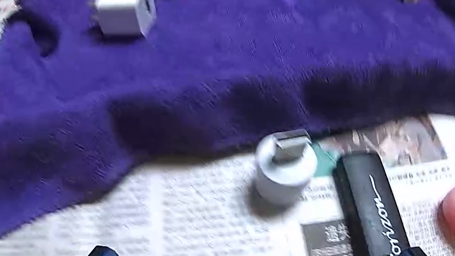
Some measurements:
Scanning this photo from bottom to top, which of the white round adapter or the white charger do you reach last?
Answer:
The white charger
If the white charger should be pushed toward the white round adapter, do the fingers go on its right or left side in the camera image?
Answer:
Left
If this photo were rotated a quarter turn clockwise, which part would the black case near x=369, y=228 end up in, top or bottom?
Answer:
Bottom
For someone standing in front of the camera and facing it, is the white charger to their left or right?
Answer:
Right
